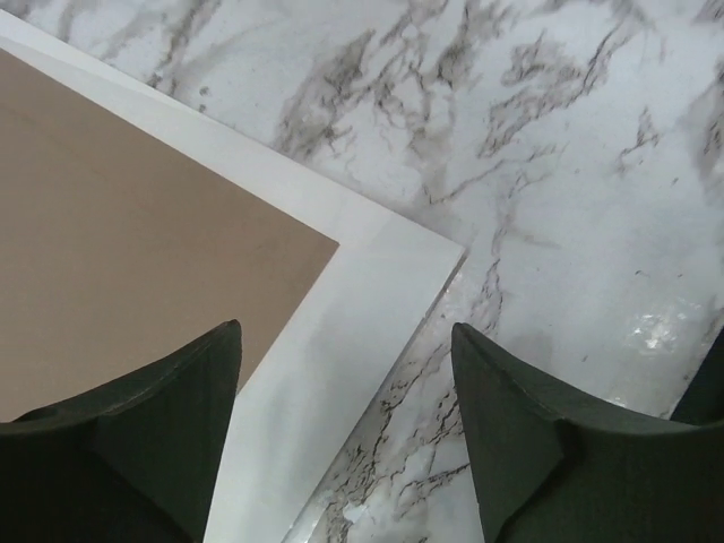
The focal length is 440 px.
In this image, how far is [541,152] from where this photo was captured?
0.20 meters

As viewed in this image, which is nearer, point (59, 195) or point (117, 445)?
point (117, 445)

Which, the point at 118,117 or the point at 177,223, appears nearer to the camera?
the point at 177,223

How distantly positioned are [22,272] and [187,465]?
0.674 ft

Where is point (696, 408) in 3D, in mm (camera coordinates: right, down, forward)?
(118, 47, 156)

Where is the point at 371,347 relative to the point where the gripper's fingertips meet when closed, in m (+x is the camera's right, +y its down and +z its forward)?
(0.009, 0.011, 0.038)

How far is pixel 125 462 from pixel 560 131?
203 mm

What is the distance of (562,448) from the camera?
0.07m

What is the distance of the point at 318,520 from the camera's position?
17.2cm

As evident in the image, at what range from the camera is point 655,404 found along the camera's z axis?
0.523 ft

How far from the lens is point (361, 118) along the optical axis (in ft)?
0.74

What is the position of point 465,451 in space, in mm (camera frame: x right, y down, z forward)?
(38, 67, 168)

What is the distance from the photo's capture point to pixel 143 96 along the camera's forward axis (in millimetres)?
262

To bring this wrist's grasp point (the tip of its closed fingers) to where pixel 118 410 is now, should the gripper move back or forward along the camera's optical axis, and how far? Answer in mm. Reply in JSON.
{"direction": "back", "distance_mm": 72}

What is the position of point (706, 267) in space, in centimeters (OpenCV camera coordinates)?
(13.2, -0.4, 16.9)

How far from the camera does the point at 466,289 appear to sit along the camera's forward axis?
18.7 centimetres

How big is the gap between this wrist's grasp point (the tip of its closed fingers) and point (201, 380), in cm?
5.1

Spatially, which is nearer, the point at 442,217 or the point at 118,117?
the point at 442,217

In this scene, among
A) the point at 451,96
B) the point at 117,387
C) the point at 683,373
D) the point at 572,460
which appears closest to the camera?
the point at 572,460

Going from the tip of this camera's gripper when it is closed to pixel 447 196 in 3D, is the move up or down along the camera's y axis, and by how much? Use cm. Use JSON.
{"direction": "up", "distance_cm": 5.5}

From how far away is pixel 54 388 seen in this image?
21.2 cm

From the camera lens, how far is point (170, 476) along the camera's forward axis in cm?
9.4

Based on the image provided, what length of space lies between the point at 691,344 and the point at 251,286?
0.18m

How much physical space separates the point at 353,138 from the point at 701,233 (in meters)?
0.16

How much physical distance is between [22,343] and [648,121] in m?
0.32

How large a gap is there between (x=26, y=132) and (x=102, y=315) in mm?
145

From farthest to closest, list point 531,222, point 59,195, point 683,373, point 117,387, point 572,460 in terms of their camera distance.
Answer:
1. point 59,195
2. point 531,222
3. point 683,373
4. point 117,387
5. point 572,460
